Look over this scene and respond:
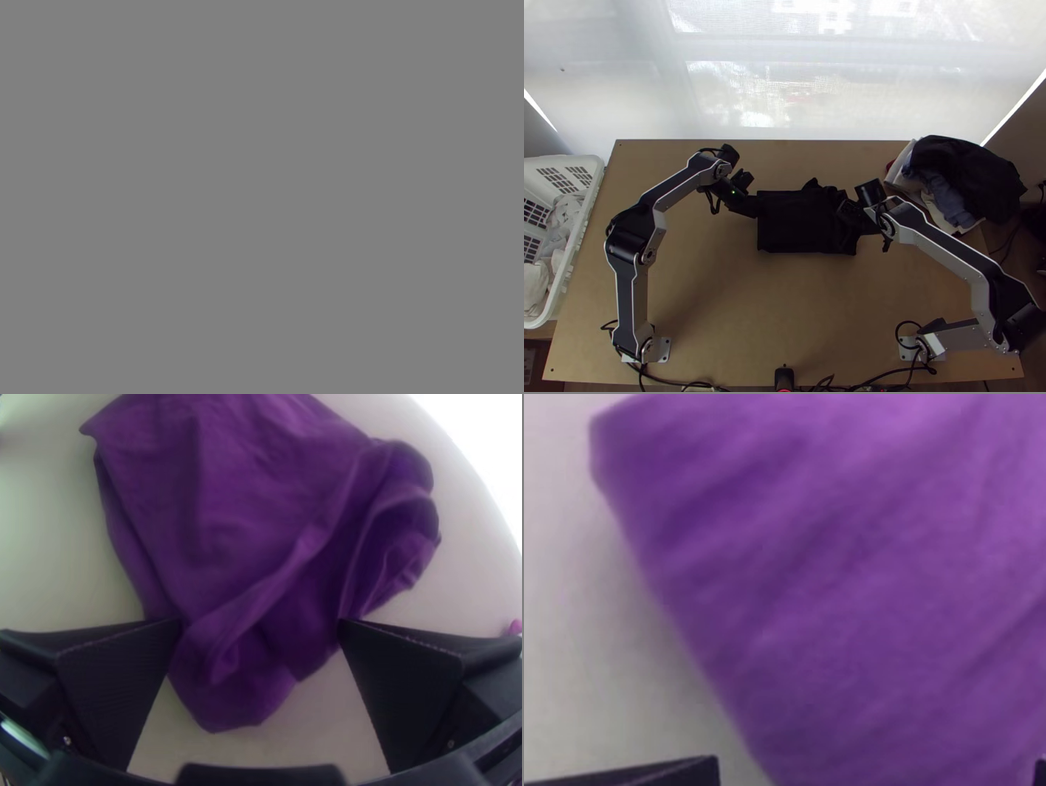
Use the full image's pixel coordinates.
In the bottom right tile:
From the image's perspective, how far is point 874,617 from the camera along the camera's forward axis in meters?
0.095

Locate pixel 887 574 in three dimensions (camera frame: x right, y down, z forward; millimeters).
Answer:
(18, -3, 95)

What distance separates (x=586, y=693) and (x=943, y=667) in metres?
0.078

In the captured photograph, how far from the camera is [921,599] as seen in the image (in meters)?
0.098

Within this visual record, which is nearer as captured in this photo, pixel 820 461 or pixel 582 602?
pixel 820 461

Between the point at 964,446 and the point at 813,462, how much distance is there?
0.038 meters

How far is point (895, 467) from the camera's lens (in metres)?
0.094

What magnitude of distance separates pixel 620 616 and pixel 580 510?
0.084 feet

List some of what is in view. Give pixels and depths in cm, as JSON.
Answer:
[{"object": "shirt", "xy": [943, 551], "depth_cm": 10.0}]

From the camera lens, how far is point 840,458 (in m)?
0.089

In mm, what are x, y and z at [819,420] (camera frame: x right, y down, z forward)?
(5, -29, 89)

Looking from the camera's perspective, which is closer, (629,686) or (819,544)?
(819,544)

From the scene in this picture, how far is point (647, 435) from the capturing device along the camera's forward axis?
80 mm

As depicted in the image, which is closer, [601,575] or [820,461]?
[820,461]

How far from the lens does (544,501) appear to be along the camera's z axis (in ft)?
0.361

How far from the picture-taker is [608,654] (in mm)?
117

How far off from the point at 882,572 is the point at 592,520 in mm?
66

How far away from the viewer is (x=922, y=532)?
0.318 feet
